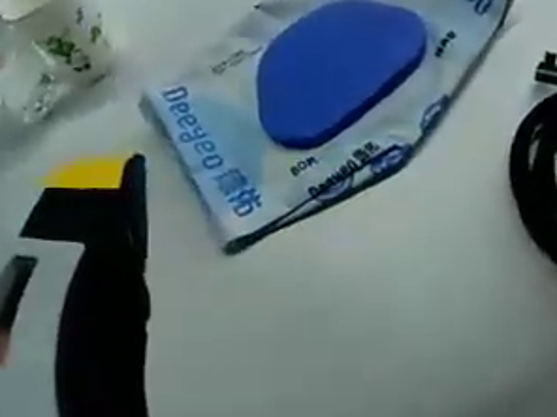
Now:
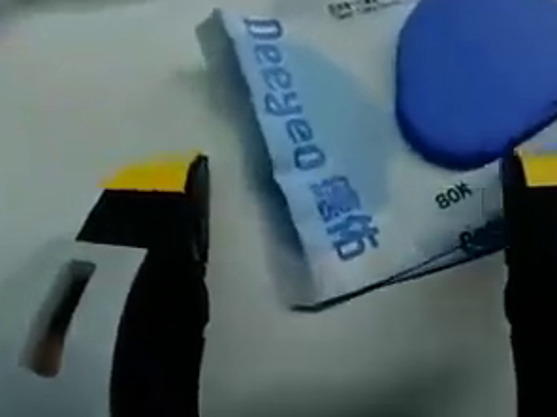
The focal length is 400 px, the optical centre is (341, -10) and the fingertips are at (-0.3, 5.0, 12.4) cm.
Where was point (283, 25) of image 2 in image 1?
[187, 88]
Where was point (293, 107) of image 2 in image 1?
[200, 134]
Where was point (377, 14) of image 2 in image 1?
[244, 61]
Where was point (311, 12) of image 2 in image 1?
[201, 74]
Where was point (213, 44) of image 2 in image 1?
[148, 112]
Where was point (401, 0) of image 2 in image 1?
[262, 46]
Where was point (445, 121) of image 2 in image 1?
[293, 118]
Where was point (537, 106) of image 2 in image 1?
[366, 89]
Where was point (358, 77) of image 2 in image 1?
[236, 107]
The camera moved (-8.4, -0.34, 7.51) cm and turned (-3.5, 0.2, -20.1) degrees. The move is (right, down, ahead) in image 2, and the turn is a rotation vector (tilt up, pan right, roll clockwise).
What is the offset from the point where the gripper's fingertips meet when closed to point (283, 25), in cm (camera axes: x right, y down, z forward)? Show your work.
In image 1: (187, 88)
Lens distortion: too large to triangulate
Depth ≈ 15.3 cm
Right of the camera = (x - centre x) * depth / focal length = (283 - 341) * 15.3 / 400 = -2.2 cm
Down from the camera = (y - centre y) * depth / focal length = (25 - (-10)) * 15.3 / 400 = 1.3 cm
Offset = (right, down, depth) - fingertips = (-2.2, 1.3, 15.3) - (-0.3, 5.0, 12.4) = (-1.9, -3.7, 2.9) cm
Would closing now pinch that exact spot? no
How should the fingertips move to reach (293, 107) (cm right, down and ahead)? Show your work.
In image 1: (200, 134)
Lens distortion: too large to triangulate
Depth ≈ 12.9 cm
Right of the camera = (x - centre x) * depth / focal length = (293 - 341) * 12.9 / 400 = -1.5 cm
Down from the camera = (y - centre y) * depth / focal length = (107 - (-10)) * 12.9 / 400 = 3.8 cm
Offset = (right, down, depth) - fingertips = (-1.5, 3.8, 12.9) - (-0.3, 5.0, 12.4) = (-1.2, -1.2, 0.5) cm
Would closing now pinch that exact spot? maybe
